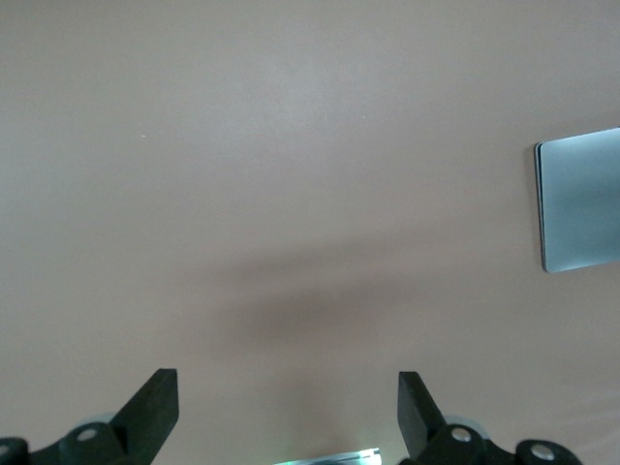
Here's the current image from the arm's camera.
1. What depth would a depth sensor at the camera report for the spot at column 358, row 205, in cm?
58.1 cm.
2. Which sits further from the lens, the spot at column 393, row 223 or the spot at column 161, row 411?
The spot at column 393, row 223.
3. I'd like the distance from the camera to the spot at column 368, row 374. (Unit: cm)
63.6 cm.
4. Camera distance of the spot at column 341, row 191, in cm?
57.7 cm.
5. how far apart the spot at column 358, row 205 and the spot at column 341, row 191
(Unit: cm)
3.5 cm.
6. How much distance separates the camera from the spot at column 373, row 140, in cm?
56.3 cm.
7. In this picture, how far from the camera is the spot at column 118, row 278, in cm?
59.6 cm.
